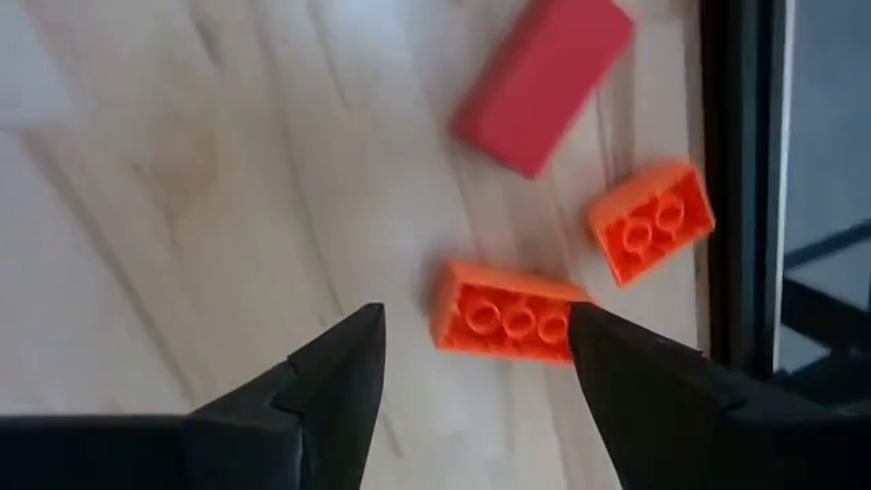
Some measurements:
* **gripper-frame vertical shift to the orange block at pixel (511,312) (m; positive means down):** 0.032
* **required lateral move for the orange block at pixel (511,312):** right
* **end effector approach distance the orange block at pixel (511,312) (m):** 0.064
